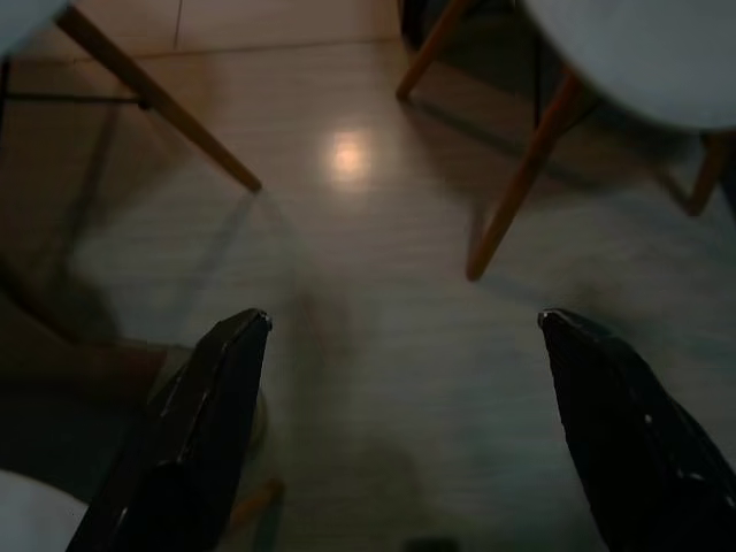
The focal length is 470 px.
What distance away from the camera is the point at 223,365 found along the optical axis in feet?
0.26

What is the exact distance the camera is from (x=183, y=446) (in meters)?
0.06

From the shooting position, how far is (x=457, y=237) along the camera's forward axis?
0.71 metres

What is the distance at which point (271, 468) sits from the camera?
23.80 inches

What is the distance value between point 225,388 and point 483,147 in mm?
762

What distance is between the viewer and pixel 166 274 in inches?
28.88

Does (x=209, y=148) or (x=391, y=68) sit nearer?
(x=209, y=148)

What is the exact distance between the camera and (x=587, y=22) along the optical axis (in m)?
0.31

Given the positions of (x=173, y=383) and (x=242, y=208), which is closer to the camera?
(x=173, y=383)

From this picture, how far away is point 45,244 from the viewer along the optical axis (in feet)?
2.55

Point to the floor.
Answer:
(368, 231)

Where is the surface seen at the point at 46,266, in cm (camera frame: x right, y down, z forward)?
(-53.8, -1.5, 76.9)

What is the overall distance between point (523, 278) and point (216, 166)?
51.9 cm

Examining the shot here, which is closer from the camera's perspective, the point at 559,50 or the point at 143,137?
the point at 559,50

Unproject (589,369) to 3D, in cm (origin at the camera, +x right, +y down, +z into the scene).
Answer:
(4.1, 1.8, 8.6)

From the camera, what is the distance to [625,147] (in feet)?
2.55

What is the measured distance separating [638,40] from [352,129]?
529 millimetres

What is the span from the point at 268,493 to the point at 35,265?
0.56 meters
